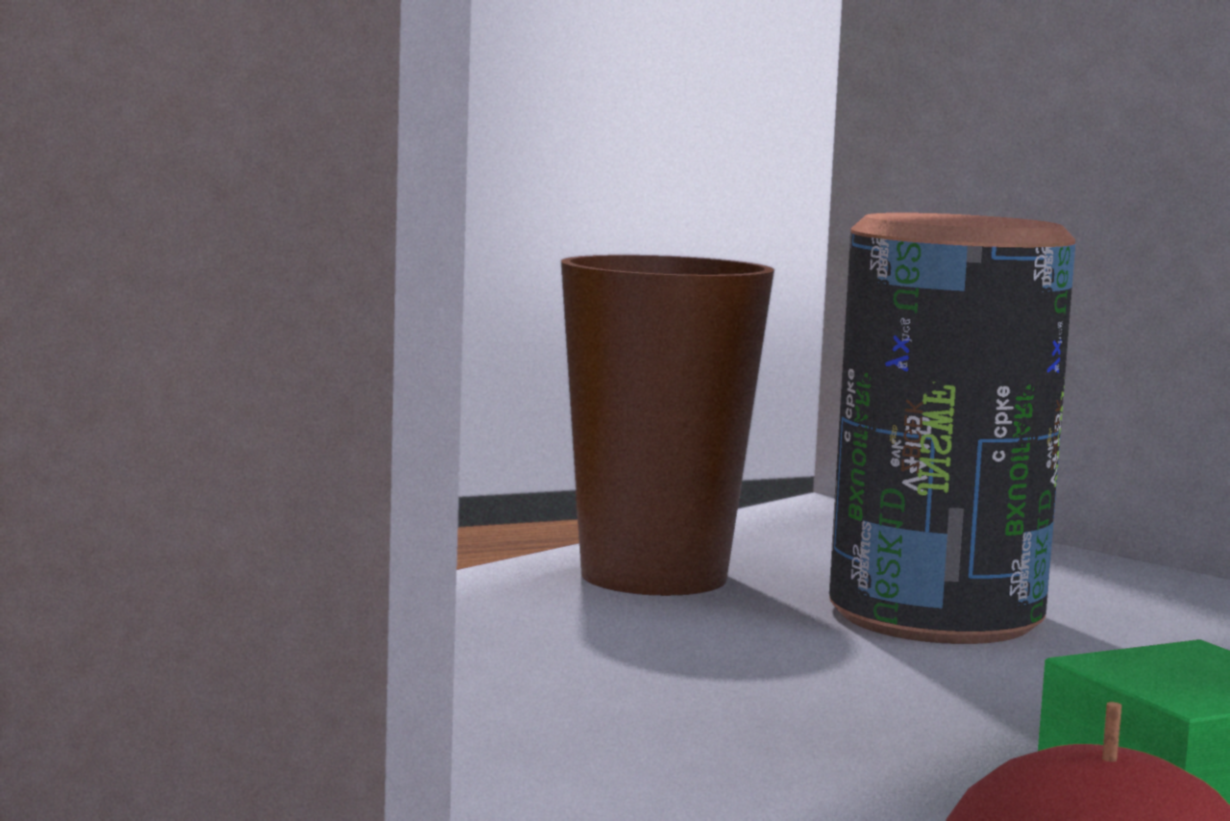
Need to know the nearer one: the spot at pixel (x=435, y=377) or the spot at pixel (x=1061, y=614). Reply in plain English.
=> The spot at pixel (x=435, y=377) is in front.
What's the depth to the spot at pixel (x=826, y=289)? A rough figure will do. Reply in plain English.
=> It's roughly 75 centimeters from the lens.
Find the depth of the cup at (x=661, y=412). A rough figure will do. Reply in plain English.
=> I'd estimate 59 centimeters.
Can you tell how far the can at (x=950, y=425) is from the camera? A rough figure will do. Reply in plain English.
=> About 55 centimeters.
